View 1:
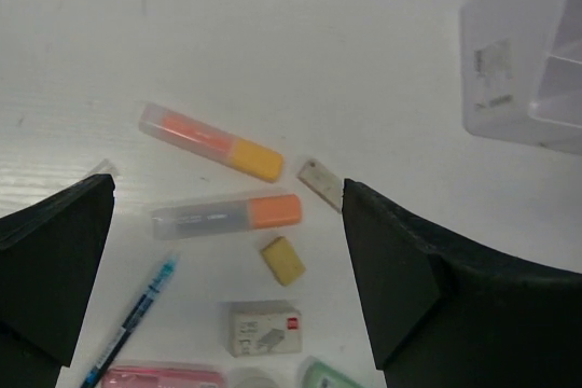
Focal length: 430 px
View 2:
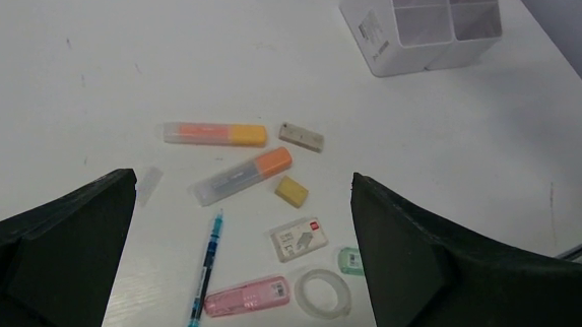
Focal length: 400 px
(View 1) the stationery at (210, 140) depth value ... 33.1 cm.
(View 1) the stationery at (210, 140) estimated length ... 11.8 cm.
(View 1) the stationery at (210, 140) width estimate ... 2.5 cm.
